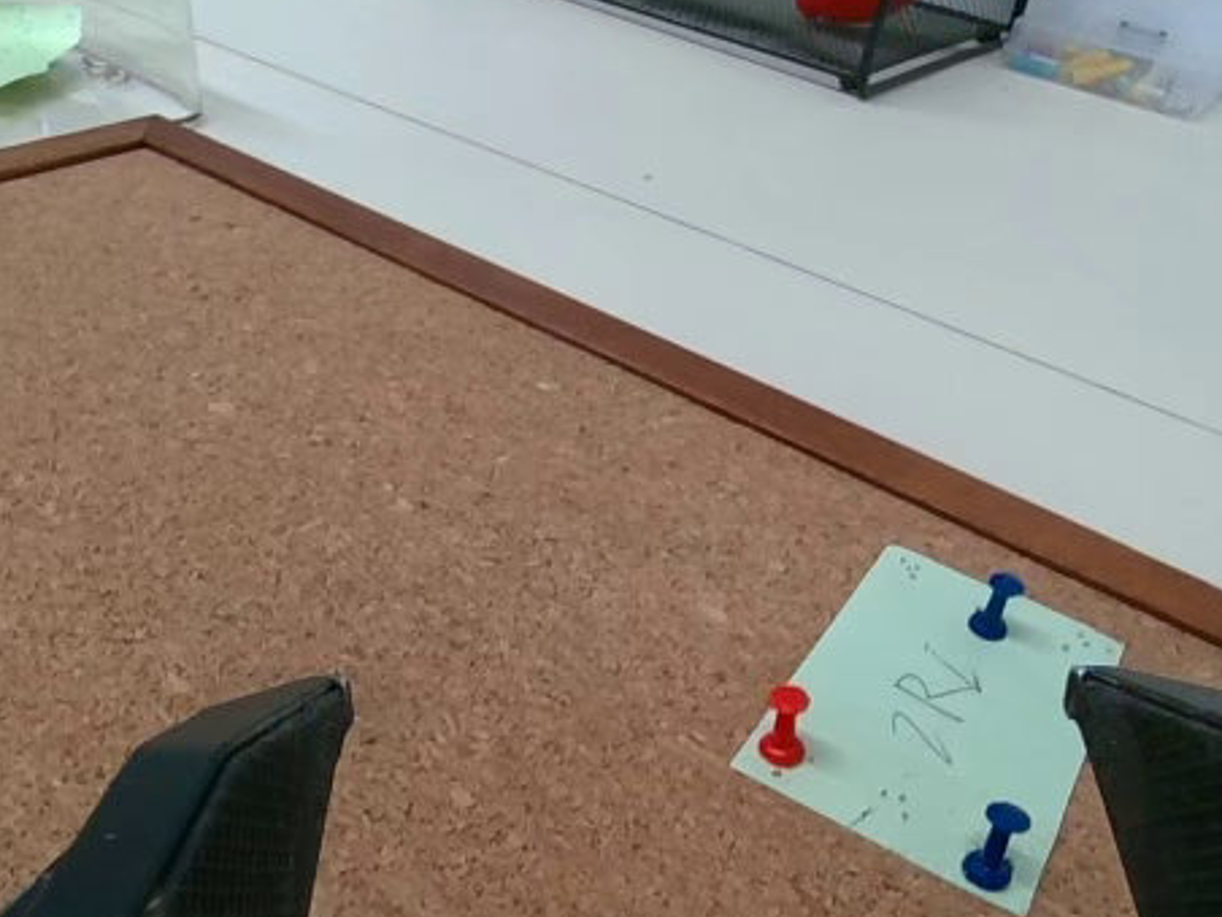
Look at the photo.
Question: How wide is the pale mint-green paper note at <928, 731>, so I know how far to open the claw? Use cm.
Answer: 4.9 cm

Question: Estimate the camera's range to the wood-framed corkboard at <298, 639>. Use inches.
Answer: 7.2 in

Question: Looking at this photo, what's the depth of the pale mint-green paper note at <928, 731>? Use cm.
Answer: 18.5 cm

